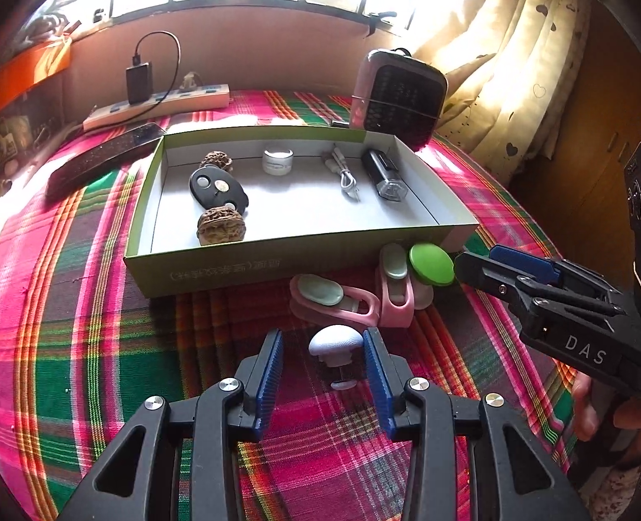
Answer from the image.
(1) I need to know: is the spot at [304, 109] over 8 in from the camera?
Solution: Yep.
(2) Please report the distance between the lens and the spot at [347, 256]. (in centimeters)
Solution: 15.0 cm from the camera.
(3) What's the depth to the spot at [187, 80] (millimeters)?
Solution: The depth is 299 mm.
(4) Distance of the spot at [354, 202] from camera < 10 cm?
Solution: Nope.
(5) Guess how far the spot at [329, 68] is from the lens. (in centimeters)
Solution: About 46.2 cm from the camera.
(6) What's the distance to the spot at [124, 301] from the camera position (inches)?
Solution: It's about 4.6 in away.
